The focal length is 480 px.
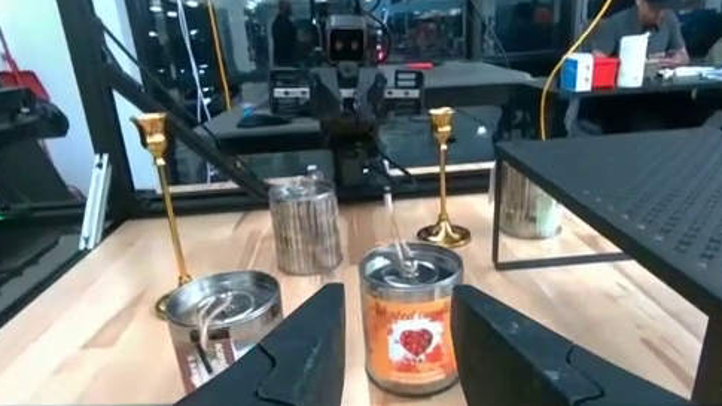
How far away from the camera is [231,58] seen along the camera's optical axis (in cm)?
386.1

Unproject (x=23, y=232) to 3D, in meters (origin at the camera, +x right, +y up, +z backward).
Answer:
(-0.556, -0.049, -0.786)

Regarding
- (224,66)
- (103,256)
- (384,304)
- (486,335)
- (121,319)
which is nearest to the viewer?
(486,335)

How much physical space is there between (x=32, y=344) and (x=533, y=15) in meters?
3.56

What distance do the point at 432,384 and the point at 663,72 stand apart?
8.799 feet

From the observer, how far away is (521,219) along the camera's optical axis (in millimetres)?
594

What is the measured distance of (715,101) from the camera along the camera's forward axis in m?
2.63

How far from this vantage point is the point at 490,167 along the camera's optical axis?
33.84 inches

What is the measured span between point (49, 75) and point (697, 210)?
395.4cm

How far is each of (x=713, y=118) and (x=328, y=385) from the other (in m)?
3.42

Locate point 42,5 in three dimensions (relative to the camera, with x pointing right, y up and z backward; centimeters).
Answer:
(-210.2, 130.4, -320.7)

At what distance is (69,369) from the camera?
16.17 inches

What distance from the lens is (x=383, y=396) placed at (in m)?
0.35

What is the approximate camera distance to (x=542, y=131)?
8.707 ft

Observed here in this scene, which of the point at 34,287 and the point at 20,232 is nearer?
the point at 34,287

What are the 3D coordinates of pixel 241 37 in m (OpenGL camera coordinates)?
(-0.929, 1.286, -3.815)

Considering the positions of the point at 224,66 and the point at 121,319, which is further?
the point at 224,66

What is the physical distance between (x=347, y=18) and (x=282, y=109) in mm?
128

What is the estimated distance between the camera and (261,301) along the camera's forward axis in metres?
0.32

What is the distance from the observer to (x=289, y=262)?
1.810ft

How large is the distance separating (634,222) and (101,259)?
24.81 inches

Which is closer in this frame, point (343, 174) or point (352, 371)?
point (352, 371)

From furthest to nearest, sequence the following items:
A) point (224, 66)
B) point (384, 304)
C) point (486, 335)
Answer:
point (224, 66) > point (384, 304) > point (486, 335)
